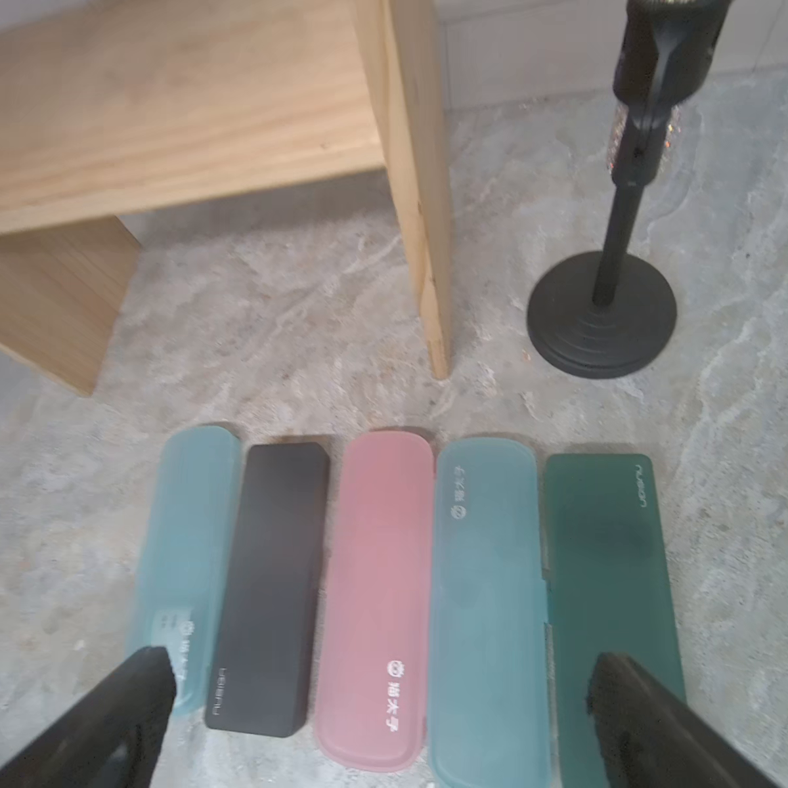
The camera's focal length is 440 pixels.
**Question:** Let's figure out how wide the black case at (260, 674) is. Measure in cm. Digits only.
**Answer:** 7.4

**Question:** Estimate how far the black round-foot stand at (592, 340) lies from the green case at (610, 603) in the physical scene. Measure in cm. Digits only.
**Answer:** 18.4

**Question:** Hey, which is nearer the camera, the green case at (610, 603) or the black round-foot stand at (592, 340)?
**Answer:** green case

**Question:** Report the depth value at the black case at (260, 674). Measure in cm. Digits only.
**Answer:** 31.7

